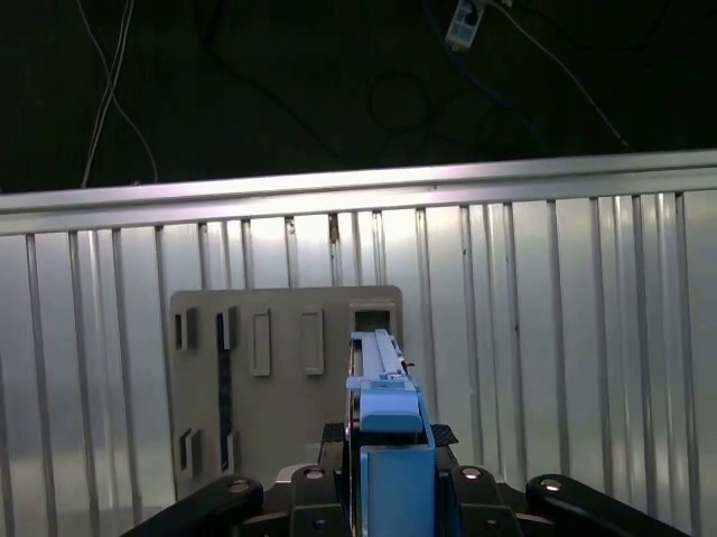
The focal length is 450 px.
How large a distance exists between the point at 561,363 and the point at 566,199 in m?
0.150

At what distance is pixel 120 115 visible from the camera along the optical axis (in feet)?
4.048

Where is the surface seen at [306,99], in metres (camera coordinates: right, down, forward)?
(-0.137, -0.484, 1.230)

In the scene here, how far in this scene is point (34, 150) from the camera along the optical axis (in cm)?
123.4

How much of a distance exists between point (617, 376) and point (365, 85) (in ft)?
3.441

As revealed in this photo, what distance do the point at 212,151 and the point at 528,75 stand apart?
35.61 inches

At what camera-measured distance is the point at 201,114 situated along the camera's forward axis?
123.3 cm

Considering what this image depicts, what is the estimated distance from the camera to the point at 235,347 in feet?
1.303

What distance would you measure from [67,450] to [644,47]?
5.164ft

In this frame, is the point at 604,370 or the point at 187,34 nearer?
the point at 604,370

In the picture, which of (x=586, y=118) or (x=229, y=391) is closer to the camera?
(x=229, y=391)

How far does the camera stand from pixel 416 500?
0.386 feet

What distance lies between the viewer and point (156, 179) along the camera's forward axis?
1237 mm

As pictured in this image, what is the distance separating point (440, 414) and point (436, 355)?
5.4 cm

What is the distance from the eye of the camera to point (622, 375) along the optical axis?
40.6 cm

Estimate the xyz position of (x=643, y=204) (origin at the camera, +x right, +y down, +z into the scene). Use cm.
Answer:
(26.4, -6.4, 40.4)

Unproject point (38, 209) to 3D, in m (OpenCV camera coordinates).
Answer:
(-0.291, -0.058, 0.403)

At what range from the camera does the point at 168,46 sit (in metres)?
1.229

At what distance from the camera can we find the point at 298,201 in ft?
1.330

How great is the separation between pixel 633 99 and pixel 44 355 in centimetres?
146.4

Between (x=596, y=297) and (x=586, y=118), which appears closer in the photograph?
(x=596, y=297)
